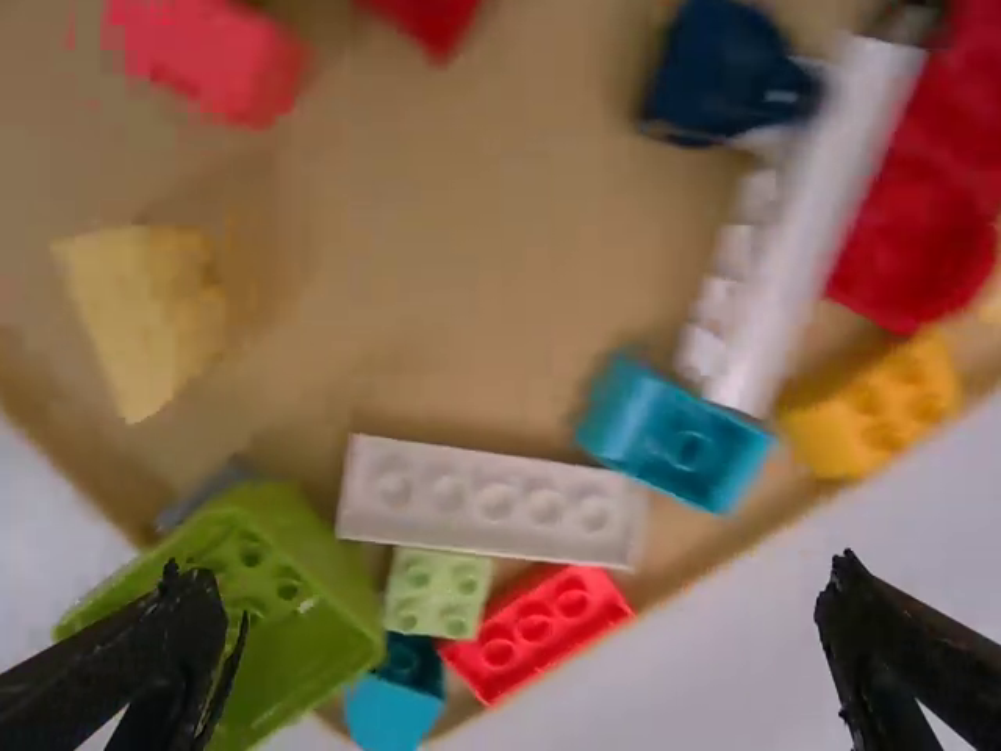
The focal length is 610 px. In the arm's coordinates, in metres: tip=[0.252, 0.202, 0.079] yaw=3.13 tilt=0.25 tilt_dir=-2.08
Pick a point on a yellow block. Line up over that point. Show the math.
Yellow block: pixel (146, 313)
Where the gripper would land: (474, 407)
Offset right in the image ≈ -0.082 m
Offset up in the image ≈ 0.038 m
Image right, in the arm's axes = (cos(yaw), sin(yaw)) = (cos(3.13), sin(3.13)) = (-1.000, 0.012)
Image up, in the arm's axes = (-sin(yaw), cos(yaw)) = (-0.012, -1.000)
Move = offset right × image right + offset up × image up = -0.082 × (-1.000, 0.012) + 0.038 × (-0.012, -1.000) = (0.082, -0.039) m
Target = tip + move = (0.252, 0.202) + (0.082, -0.039) = (0.334, 0.163) m
Distance to move = √(0.082² + (-0.039)²) = 0.091 m
Lined up to begin with (within 0.02 m)? 0.091 ≥ 0.02, so no
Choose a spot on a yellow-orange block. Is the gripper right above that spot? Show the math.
Yellow-orange block: pixel (876, 410)
Where the gripper would land: (474, 407)
Offset right in the image ≈ 0.129 m
Offset up in the image ≈ -0.001 m
Image right, in the arm's axes = (cos(yaw), sin(yaw)) = (cos(3.13), sin(3.13)) = (-1.000, 0.012)
Image up, in the arm's axes = (-sin(yaw), cos(yaw)) = (-0.012, -1.000)
Move = offset right × image right + offset up × image up = 0.129 × (-1.000, 0.012) + (-0.001) × (-0.012, -1.000) = (-0.129, 0.003) m
Target = tip + move = (0.252, 0.202) + (-0.129, 0.003) = (0.123, 0.205) m
Distance to move = √((-0.129)² + 0.003²) = 0.129 m
Lined up (within 0.02 m)? 0.129 ≥ 0.02, so no
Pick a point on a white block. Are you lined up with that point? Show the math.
White block: pixel (488, 501)
Where the gripper would land: (474, 407)
Offset right in the image ≈ 0.003 m
Offset up in the image ≈ -0.028 m
Image right, in the arm's axes = (cos(yaw), sin(yaw)) = (cos(3.13), sin(3.13)) = (-1.000, 0.012)
Image up, in the arm's axes = (-sin(yaw), cos(yaw)) = (-0.012, -1.000)
Move = offset right × image right + offset up × image up = 0.003 × (-1.000, 0.012) + (-0.028) × (-0.012, -1.000) = (-0.003, 0.028) m
Target = tip + move = (0.252, 0.202) + (-0.003, 0.028) = (0.249, 0.230) m
Distance to move = √((-0.003)² + 0.028²) = 0.028 m
Lined up (within 0.02 m)? 0.028 ≥ 0.02, so no
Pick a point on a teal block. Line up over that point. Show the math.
Teal block: pixel (673, 431)
Where the gripper would land: (474, 407)
Offset right in the image ≈ 0.061 m
Offset up in the image ≈ -0.004 m
Image right, in the arm's axes = (cos(yaw), sin(yaw)) = (cos(3.13), sin(3.13)) = (-1.000, 0.012)
Image up, in the arm's axes = (-sin(yaw), cos(yaw)) = (-0.012, -1.000)
Move = offset right × image right + offset up × image up = 0.061 × (-1.000, 0.012) + (-0.004) × (-0.012, -1.000) = (-0.061, 0.005) m
Target = tip + move = (0.252, 0.202) + (-0.061, 0.005) = (0.191, 0.207) m
Distance to move = √((-0.061)² + 0.005²) = 0.061 m
Lined up to begin with (within 0.02 m)? 0.061 ≥ 0.02, so no
